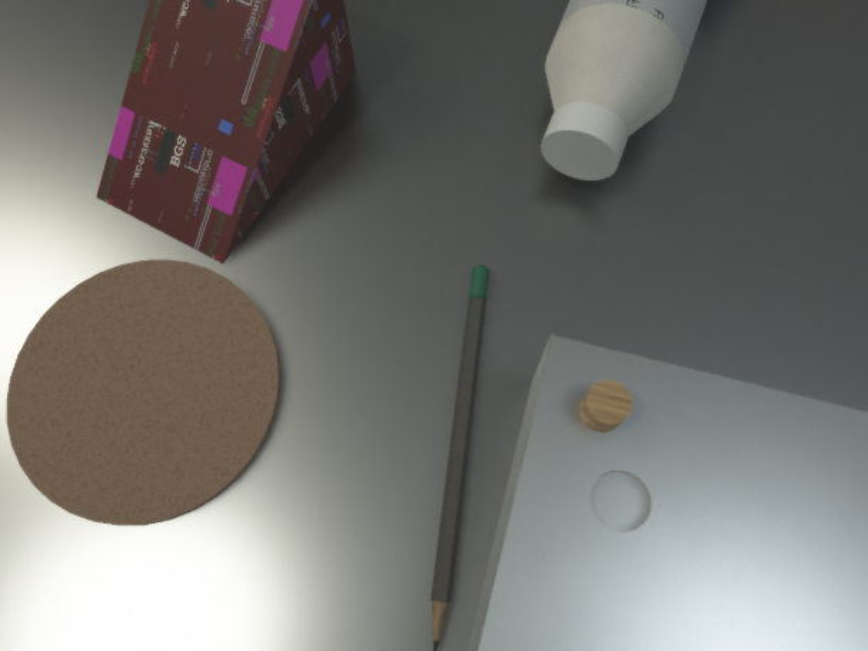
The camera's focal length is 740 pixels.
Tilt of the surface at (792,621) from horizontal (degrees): 0
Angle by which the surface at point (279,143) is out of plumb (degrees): 0
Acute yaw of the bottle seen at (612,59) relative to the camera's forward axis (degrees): 24
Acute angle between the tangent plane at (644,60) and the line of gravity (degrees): 52
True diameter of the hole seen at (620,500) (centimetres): 1.7
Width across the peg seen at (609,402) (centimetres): 1.3
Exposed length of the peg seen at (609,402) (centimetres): 1.1
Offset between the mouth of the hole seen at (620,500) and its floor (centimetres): 0.4
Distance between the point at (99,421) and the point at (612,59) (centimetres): 23.2
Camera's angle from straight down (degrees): 20
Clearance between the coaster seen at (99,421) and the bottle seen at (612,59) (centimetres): 12.6
